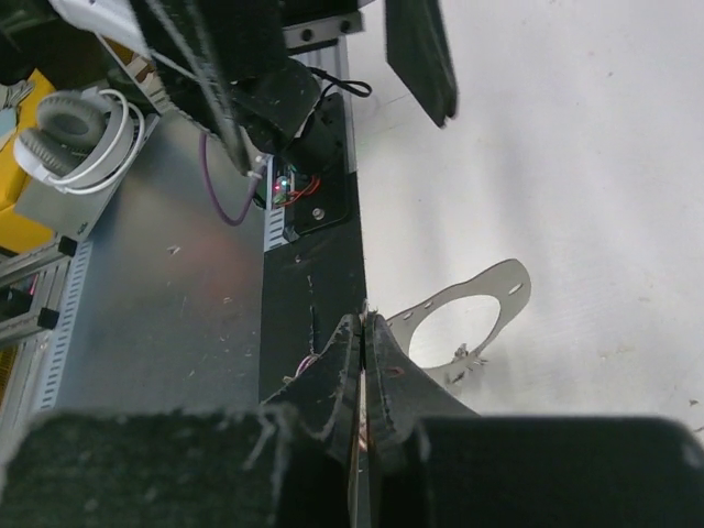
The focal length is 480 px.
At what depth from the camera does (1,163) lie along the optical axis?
2181 mm

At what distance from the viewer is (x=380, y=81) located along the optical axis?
58.7cm

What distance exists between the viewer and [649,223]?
36.6cm

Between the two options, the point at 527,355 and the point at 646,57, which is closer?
the point at 527,355

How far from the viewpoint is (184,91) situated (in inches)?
8.44

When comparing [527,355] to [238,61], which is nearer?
[238,61]

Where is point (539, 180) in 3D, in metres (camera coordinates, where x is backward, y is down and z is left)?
(-0.427, -0.076, -0.171)

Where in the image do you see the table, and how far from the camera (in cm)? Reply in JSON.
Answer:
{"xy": [649, 220], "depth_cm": 36.7}

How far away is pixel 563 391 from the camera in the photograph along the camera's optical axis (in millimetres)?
346

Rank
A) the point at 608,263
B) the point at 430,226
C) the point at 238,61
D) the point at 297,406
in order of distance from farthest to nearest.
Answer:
the point at 430,226, the point at 608,263, the point at 238,61, the point at 297,406

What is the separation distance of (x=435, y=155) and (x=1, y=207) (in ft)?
7.285

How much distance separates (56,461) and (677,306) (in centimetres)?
39.5

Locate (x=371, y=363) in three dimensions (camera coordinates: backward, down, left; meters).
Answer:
(-0.103, 0.022, -0.004)

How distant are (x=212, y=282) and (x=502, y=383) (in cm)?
36.3

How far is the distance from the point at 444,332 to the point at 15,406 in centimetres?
61.9

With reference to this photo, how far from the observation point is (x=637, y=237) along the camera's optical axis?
366mm

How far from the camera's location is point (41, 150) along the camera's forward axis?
760mm

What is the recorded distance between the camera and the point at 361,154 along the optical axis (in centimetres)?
55.0
